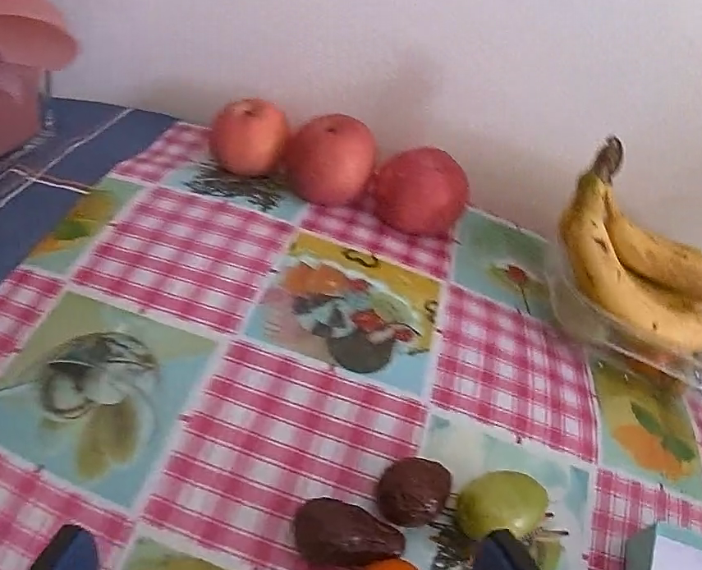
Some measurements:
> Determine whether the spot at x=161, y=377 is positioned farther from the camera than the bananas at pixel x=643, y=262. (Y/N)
N.
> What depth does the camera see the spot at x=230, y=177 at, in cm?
About 39.9 cm.
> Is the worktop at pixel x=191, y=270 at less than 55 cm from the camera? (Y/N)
Y.
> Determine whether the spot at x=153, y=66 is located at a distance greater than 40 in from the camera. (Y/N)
N.
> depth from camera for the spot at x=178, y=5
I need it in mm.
About 400 mm.
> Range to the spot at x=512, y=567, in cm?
About 8.5 cm.
